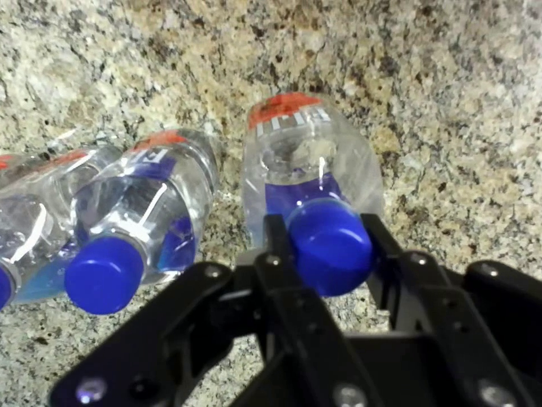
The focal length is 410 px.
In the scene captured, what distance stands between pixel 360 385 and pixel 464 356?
0.023 m

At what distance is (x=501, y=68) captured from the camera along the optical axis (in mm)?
313

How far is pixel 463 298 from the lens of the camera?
10.2 cm

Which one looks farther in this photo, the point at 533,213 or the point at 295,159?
the point at 533,213

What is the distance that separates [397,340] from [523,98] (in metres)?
0.296

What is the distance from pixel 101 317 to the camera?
39.1 cm

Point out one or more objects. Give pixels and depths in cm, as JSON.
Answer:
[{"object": "granite counter", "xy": [451, 169], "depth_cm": 34.0}]

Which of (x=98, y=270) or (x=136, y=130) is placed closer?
(x=98, y=270)

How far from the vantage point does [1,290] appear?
181 millimetres

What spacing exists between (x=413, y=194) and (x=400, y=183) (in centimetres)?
1.5

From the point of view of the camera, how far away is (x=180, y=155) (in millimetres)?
256

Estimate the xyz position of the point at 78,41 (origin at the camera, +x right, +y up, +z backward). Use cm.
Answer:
(-14.4, 12.1, -30.3)

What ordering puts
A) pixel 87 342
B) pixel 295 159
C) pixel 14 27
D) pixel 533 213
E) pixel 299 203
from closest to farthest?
pixel 299 203 → pixel 295 159 → pixel 14 27 → pixel 533 213 → pixel 87 342

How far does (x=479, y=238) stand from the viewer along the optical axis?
1.187ft

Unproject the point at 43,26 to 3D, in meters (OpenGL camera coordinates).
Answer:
(-0.169, 0.131, -0.299)

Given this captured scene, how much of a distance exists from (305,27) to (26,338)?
38.8cm

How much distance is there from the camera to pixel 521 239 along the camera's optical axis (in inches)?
14.26

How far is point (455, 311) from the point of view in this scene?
0.097 meters
